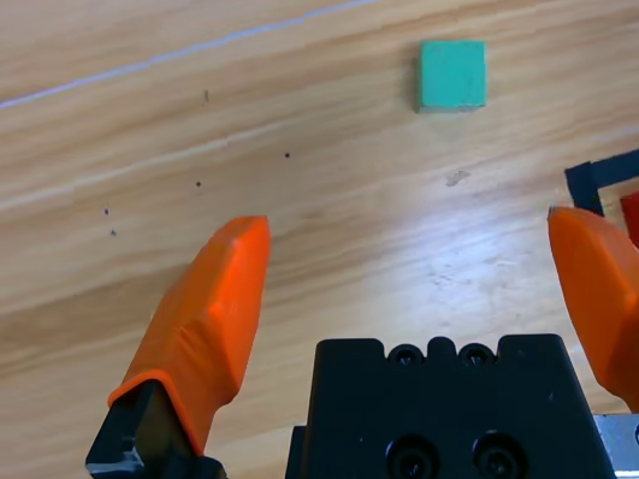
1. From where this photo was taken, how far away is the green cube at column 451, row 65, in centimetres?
Roughly 29 cm
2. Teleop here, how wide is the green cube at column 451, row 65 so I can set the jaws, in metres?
Roughly 0.04 m
